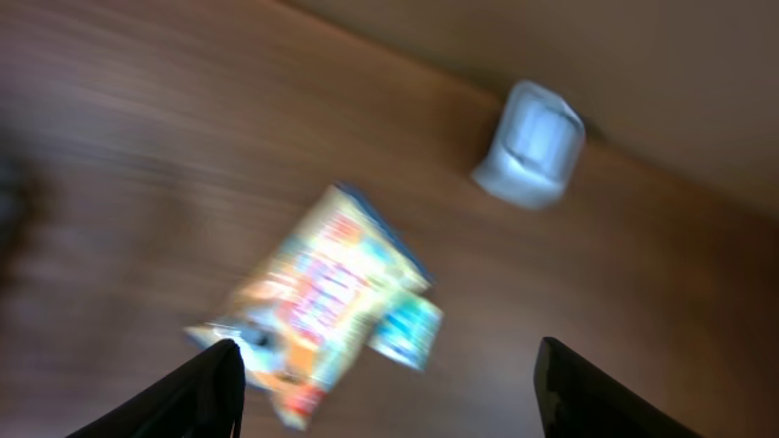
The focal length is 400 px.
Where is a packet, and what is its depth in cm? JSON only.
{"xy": [407, 329], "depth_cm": 44.3}
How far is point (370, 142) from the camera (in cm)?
49.8
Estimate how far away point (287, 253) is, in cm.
43.4
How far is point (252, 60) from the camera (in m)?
0.469
